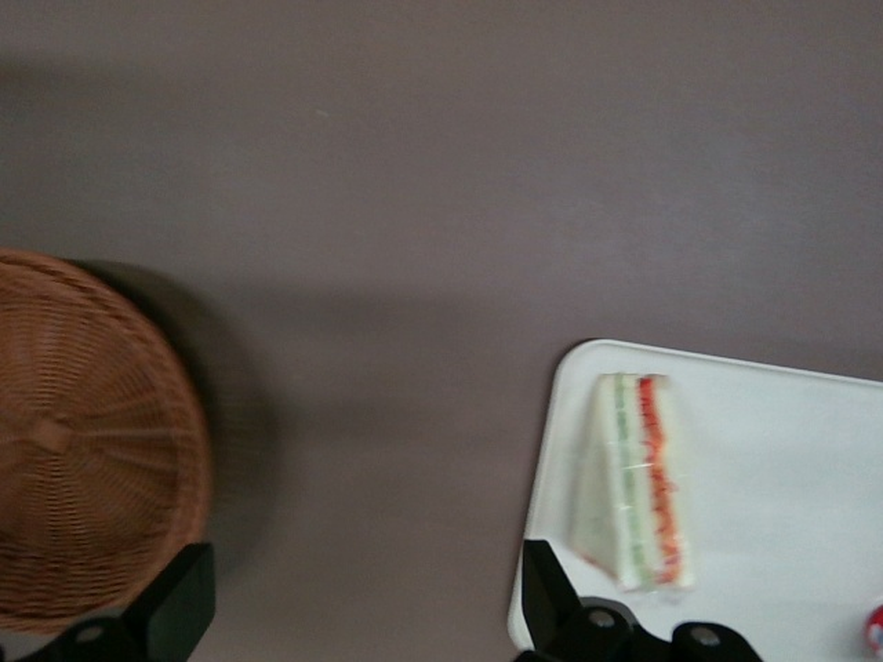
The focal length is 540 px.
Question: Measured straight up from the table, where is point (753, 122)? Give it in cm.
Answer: approximately 0.0 centimetres

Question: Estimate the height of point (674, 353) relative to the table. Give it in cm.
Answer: approximately 0.0 centimetres

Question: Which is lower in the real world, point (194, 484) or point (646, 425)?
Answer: point (646, 425)

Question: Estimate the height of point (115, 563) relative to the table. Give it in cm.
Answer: approximately 2.4 centimetres

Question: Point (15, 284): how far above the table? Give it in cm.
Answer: approximately 2.6 centimetres

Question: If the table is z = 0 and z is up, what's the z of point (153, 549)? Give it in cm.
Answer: approximately 2.7 centimetres

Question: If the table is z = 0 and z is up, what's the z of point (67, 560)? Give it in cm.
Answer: approximately 1.9 centimetres

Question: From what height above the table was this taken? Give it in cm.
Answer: approximately 40.2 centimetres

